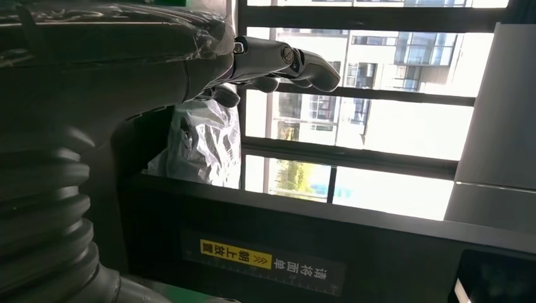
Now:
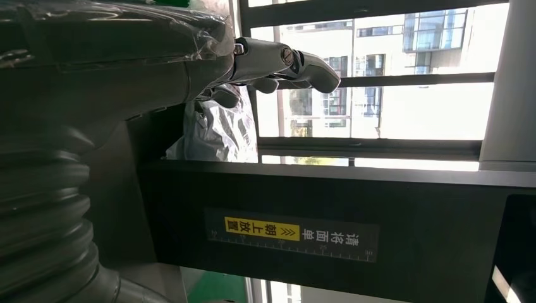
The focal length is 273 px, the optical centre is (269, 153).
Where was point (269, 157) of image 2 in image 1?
[253, 157]
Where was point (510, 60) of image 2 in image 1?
[490, 88]
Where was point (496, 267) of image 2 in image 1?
out of view
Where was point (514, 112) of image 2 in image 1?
[490, 137]
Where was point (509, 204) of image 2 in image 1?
[463, 258]
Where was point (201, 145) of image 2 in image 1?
[184, 163]
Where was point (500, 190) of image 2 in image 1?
[458, 244]
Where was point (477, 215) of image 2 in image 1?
[436, 264]
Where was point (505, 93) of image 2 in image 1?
[484, 118]
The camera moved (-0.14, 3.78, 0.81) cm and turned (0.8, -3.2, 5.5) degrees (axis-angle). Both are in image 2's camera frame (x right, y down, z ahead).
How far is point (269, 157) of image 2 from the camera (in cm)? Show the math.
Match in image 1: (253, 157)
Lens distortion: small
With the camera's turn undone = (253, 157) rotated by (-0.8, 3.2, -5.5) degrees = (269, 162)
Shift in y = 162 - 157 = 5 px, too small to triangulate
Depth by eye ≈ 240.4 cm
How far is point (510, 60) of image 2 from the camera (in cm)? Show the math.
Match in image 1: (490, 88)
Lens distortion: small
With the camera's turn undone = (490, 88) rotated by (-0.8, 3.2, -5.5) degrees = (508, 66)
Shift in y = 66 - 60 = 6 px, too small to triangulate
Depth by eye ≈ 177.6 cm
